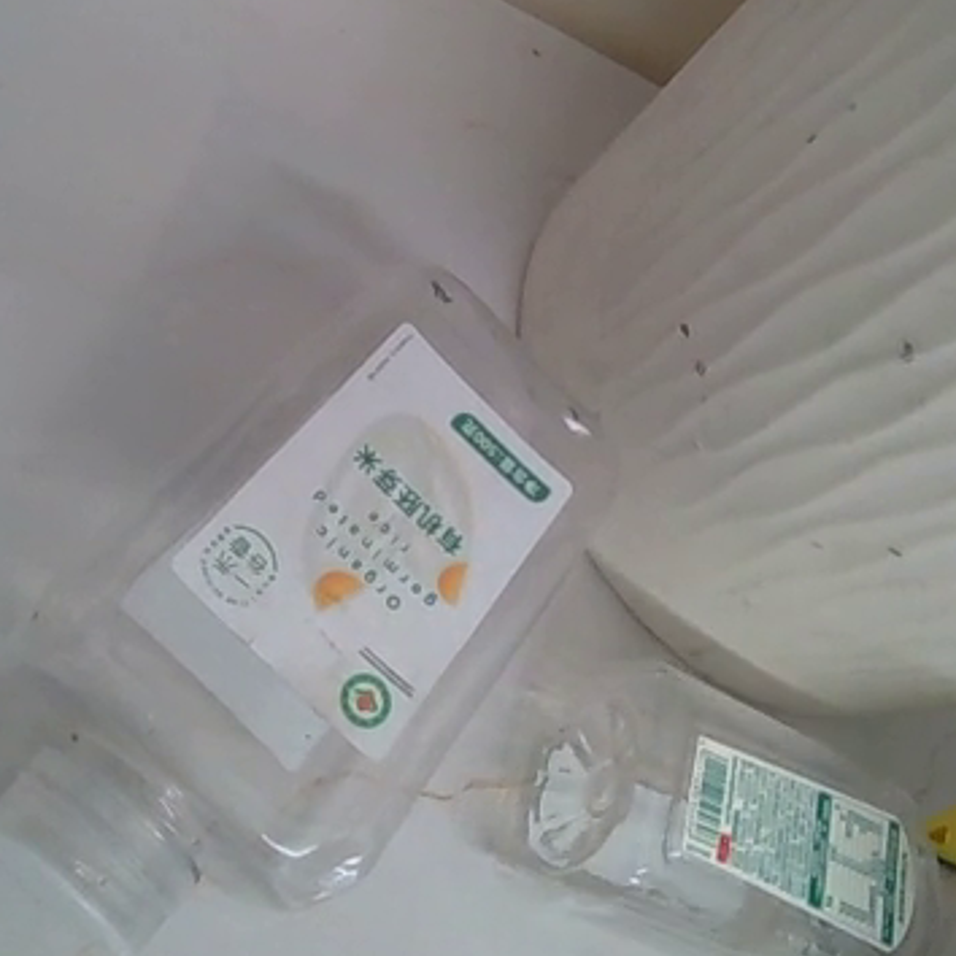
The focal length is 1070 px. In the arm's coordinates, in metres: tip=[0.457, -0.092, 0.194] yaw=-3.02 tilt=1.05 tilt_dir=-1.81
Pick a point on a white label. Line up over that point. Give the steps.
White label: at (371, 581)
Going straight down, the gripper lands at: (106, 852)
Offset right in the picture: about 0.047 m
Offset up in the picture: about 0.056 m
Picture right, in the arm's axes = (cos(yaw), sin(yaw)) = (cos(-3.02), sin(-3.02)) = (-0.993, -0.121)
Picture up, in the arm's axes = (-sin(yaw), cos(yaw)) = (0.121, -0.993)
Move = offset right * picture right + offset up * picture up = 0.047 * (-0.993, -0.121) + 0.056 * (0.121, -0.993) = (-0.040, -0.061) m
New position = tip + move = (0.457, -0.092) + (-0.040, -0.061) = (0.417, -0.153) m
Distance to move = sqrt((-0.040)^2 + (-0.061)^2) = 0.073 m
Lined up before the move (within 0.02 m)? 0.073 >= 0.02, so no
